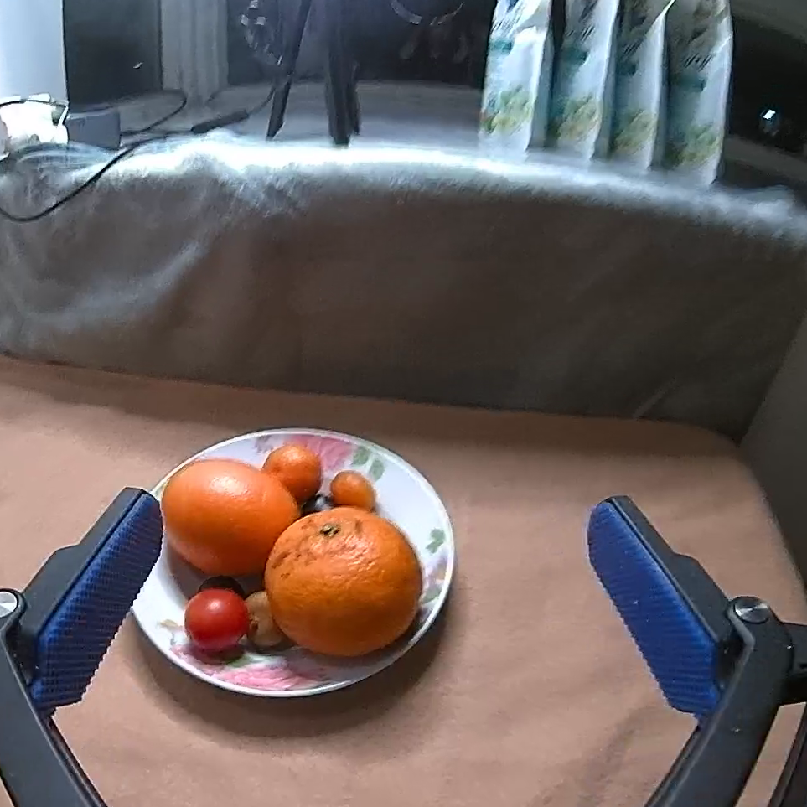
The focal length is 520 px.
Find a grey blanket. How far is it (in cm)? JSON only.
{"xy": [407, 272], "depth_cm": 32.9}
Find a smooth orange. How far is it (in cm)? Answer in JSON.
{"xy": [342, 575], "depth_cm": 19.7}
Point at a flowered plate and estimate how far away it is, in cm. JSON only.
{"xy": [281, 673], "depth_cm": 20.1}
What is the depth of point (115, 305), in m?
0.36
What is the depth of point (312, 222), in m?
0.32
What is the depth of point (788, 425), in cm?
33.9
